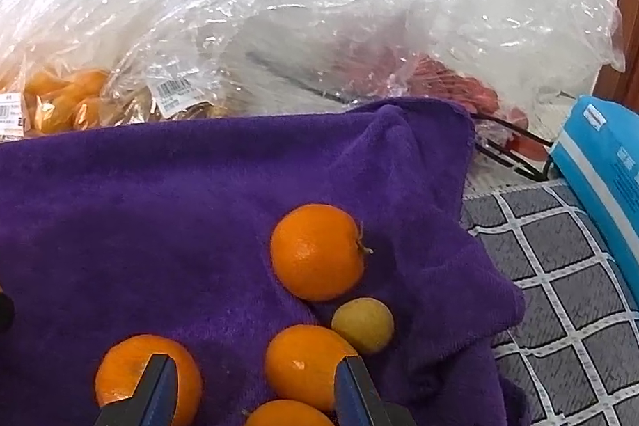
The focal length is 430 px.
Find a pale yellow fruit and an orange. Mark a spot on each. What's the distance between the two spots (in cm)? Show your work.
Pale yellow fruit: at (363, 325), depth ≈ 16.2 cm
Orange: at (125, 366), depth ≈ 14.5 cm
Offset in the image plane ≈ 8.9 cm
Depth offset = 16.2 − 14.5 = 1.7 cm
Straight-line distance = √(offset in the image plane² + depth offset²) = √(8.9² + 1.7²) = 9.1 cm
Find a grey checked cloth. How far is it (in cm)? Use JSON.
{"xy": [596, 376], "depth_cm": 14.7}
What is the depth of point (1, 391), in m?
0.166
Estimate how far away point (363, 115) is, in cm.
24.2
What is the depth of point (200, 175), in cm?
25.4
